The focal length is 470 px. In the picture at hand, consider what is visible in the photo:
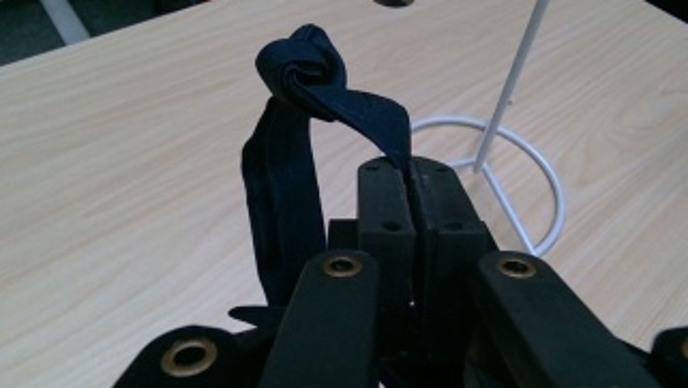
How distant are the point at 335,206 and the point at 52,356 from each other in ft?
0.590

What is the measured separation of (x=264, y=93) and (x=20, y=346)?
234 mm

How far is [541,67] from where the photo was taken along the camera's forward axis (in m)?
0.426

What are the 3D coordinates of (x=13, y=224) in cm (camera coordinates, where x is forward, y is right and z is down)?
(29.9, -20.4, 1.9)

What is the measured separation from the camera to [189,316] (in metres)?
0.268

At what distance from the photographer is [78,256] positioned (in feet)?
0.944

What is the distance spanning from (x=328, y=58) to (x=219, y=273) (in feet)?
0.635

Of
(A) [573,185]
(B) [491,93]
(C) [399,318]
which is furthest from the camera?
(B) [491,93]

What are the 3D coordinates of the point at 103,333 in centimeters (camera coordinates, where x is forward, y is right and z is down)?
(26.0, -13.1, 7.6)

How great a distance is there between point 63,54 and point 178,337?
0.419m

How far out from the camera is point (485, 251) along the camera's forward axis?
0.084 meters

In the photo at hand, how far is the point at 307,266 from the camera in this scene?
0.252 feet

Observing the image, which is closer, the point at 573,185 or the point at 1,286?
the point at 1,286

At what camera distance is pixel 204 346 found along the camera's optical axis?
0.064 meters

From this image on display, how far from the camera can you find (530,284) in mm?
70

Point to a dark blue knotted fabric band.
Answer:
[286, 170]

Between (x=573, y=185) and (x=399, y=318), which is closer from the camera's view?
(x=399, y=318)

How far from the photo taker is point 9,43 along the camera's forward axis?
1.440 metres
